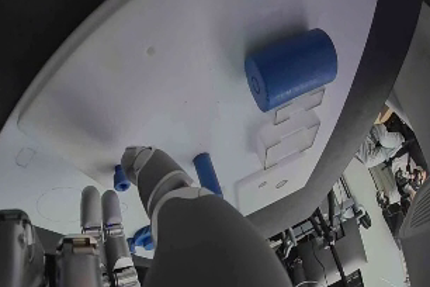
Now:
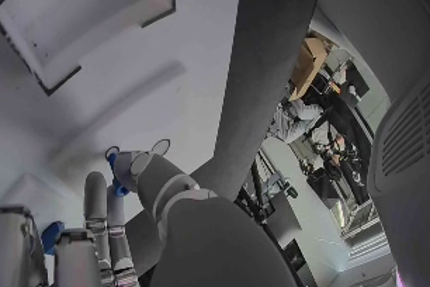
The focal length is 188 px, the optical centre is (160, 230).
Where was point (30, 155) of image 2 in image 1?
[234, 178]
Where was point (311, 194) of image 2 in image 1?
[384, 229]
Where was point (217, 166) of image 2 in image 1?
[304, 192]
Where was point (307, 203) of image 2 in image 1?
[378, 236]
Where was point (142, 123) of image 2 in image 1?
[281, 173]
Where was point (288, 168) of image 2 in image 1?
[364, 196]
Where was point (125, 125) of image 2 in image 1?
[274, 173]
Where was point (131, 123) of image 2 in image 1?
[277, 172]
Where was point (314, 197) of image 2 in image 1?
[386, 232]
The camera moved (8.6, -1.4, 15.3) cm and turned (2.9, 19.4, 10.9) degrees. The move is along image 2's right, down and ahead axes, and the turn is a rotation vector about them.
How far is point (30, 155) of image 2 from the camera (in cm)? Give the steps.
Match in image 1: (234, 178)
Lens distortion: too large to triangulate
Depth by eye ~ 10.0 cm
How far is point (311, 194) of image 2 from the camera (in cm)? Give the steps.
Match in image 1: (384, 229)
Lens distortion: too large to triangulate
Depth by eye ~ 263.9 cm
